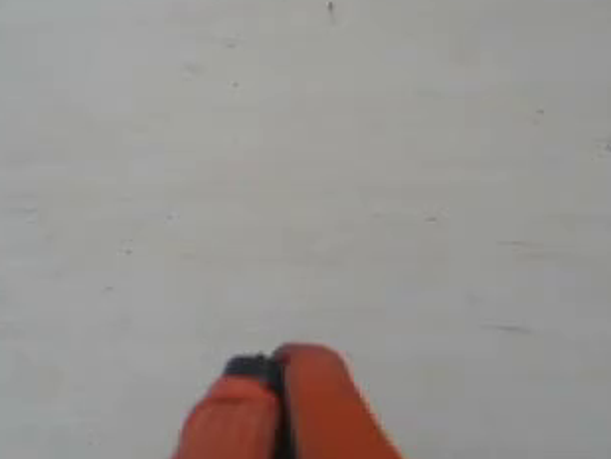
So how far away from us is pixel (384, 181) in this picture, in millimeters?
Its depth is about 394 millimeters.
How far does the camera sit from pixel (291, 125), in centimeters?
About 43.3 centimeters.
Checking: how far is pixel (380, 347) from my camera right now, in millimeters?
Around 332 millimeters.
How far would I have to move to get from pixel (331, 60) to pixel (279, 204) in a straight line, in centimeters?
roughly 10.5 centimeters
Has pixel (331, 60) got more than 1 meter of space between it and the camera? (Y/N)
N
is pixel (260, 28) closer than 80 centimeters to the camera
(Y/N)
Y
